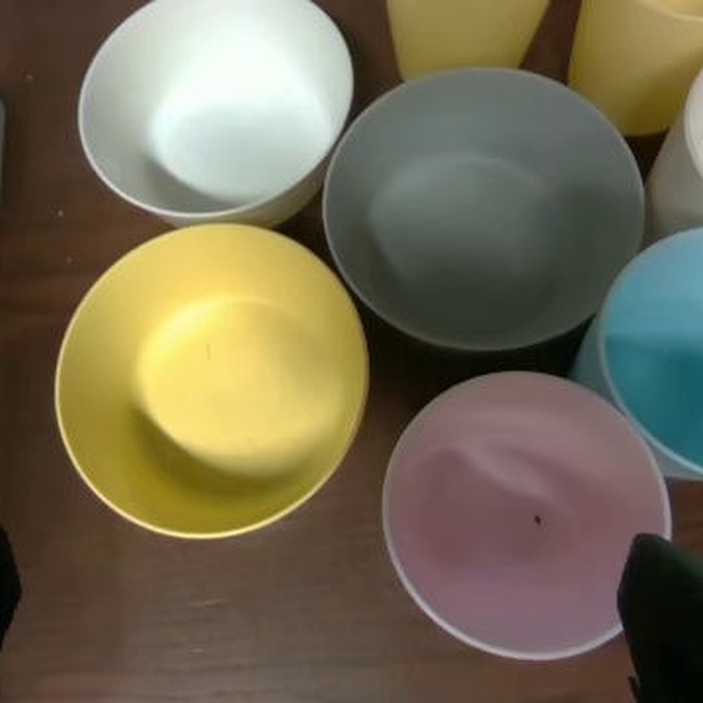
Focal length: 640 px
(1) From the camera's view, is the white cup @ (217, 94) positioned to the right of the gripper? (Y/N)
Solution: N
(2) Relative to the pink cup @ (524, 489), which way is the white cup @ (217, 94) in the photo: right or left?
Solution: left
(3) Is the yellow bowl @ (211, 377) located up or down from the pink cup @ (524, 489), as seen in the picture?
Solution: up
(4) Are the fingertips left or right of the yellow bowl @ (211, 377) from this viewpoint?
Solution: right
(5) To get the pink cup @ (524, 489) to the white cup @ (217, 94), which way does it have to go in the frame: down or up?
Solution: up
